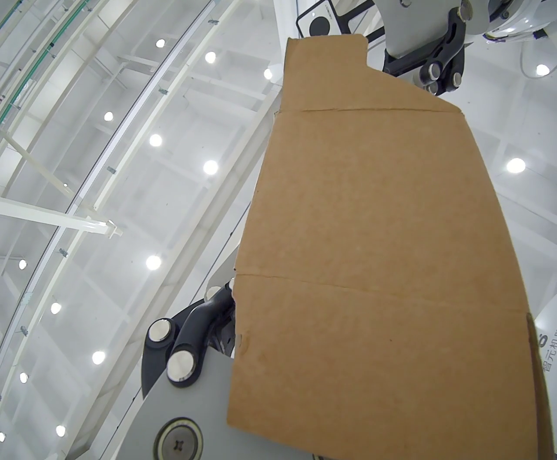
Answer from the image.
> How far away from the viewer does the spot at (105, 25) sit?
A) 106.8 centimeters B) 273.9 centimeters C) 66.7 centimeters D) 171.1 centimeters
B
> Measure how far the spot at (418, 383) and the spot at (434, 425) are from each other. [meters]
0.010 meters
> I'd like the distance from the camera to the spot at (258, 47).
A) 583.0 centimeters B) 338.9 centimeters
B
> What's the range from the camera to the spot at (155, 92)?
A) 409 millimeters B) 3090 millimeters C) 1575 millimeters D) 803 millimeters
B
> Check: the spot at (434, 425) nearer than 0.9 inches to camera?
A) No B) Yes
A
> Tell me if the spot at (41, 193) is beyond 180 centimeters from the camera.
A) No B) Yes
B
